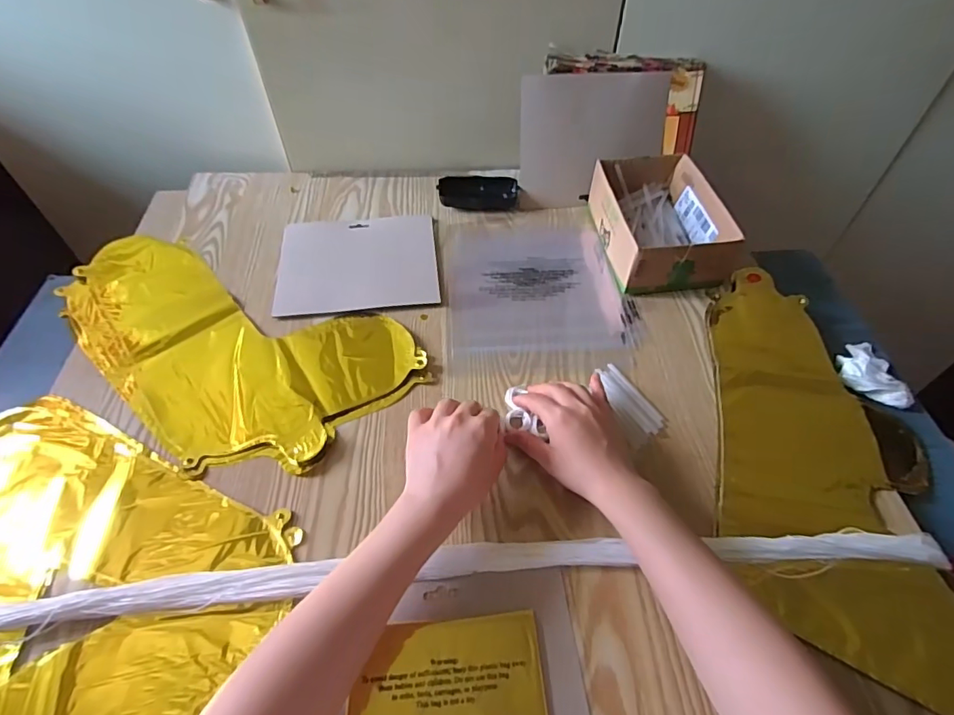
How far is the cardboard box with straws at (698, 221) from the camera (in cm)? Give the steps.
Endpoints: (593, 224), (738, 224)
True span ≈ 17.9 cm
Span in pixels = 738 − 593 = 145 px
Focal length ≈ 510 px
Depth = focal length × true span / span in pixels = 510 × 17.9 / 145 = 63.0 cm
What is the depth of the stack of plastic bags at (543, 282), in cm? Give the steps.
Endpoints: (449, 315), (638, 314)
True span ≈ 23.2 cm
Span in pixels = √((638 − 449)² + (315 − 314)²) = 189 px
Depth = focal length × true span / span in pixels = 510 × 23.2 / 189 = 62.6 cm
